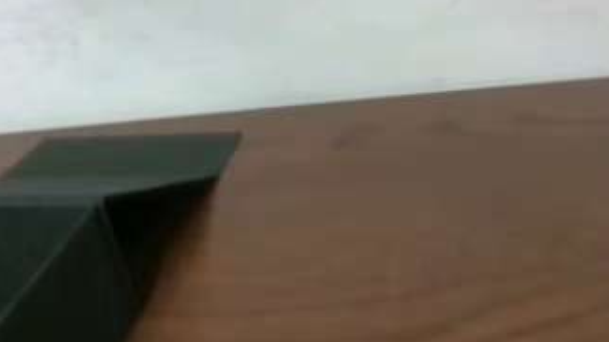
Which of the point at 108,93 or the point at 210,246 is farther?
the point at 108,93

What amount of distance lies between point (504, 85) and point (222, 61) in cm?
27.8

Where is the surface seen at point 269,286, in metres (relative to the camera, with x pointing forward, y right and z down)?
(0.377, -0.021, 0.071)

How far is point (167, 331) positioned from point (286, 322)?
0.225 feet

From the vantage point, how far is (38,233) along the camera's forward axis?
36.0cm

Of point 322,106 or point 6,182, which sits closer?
point 6,182

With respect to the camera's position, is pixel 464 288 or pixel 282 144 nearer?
pixel 464 288

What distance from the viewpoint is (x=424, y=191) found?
1.474 ft

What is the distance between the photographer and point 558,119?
0.525 meters

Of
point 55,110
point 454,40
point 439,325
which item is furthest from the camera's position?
point 55,110

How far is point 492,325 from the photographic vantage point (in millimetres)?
323

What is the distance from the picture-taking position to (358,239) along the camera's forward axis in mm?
409

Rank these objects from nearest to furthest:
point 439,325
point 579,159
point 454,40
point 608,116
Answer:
point 439,325 < point 579,159 < point 608,116 < point 454,40

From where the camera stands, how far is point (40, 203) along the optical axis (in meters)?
0.353

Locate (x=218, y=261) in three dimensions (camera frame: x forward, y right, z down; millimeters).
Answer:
(406, -55, 60)

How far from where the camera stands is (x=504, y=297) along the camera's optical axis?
0.341 m

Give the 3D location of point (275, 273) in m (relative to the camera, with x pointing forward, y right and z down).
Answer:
(0.388, -0.018, 0.065)

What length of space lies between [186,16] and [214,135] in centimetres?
11.6

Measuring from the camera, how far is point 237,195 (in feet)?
1.565

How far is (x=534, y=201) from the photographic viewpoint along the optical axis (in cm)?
42.2

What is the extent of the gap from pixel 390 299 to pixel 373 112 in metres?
0.264

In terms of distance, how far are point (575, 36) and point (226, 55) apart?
1.120ft

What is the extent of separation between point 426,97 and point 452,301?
0.295m
